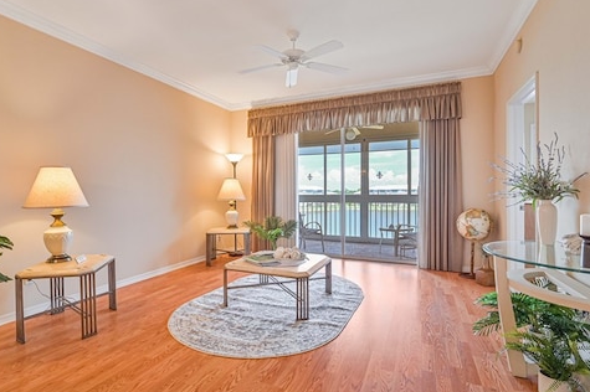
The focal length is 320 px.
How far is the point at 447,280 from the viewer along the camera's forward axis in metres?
4.14

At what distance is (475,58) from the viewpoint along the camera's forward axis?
4109 millimetres

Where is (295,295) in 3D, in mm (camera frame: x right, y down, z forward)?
(-19, 926, 3001)

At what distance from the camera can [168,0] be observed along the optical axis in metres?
2.56

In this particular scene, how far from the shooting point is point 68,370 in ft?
6.25

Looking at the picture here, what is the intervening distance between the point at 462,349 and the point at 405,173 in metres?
3.36

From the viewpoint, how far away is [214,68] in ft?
13.2

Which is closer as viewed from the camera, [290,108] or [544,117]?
[544,117]

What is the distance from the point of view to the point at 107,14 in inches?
107

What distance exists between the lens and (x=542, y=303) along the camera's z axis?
211 cm

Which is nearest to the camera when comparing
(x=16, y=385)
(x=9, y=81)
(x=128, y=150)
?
(x=16, y=385)

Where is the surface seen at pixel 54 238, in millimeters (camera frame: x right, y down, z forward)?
(-2012, 356, 2487)

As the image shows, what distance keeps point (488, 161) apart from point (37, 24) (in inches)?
204

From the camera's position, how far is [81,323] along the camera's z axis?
2.48 meters

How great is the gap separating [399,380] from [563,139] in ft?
6.29

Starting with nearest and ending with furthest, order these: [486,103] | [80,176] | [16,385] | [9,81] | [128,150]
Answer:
1. [16,385]
2. [9,81]
3. [80,176]
4. [128,150]
5. [486,103]

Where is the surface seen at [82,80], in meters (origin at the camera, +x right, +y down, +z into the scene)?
(-2.21, -1.20, 3.14)

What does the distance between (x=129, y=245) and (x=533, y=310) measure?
3739mm

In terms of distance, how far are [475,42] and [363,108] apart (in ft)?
5.25

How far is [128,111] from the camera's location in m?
3.67

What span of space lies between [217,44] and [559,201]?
3.23 m

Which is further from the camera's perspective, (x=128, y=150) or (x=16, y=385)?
(x=128, y=150)

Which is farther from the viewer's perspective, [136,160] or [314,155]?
[314,155]
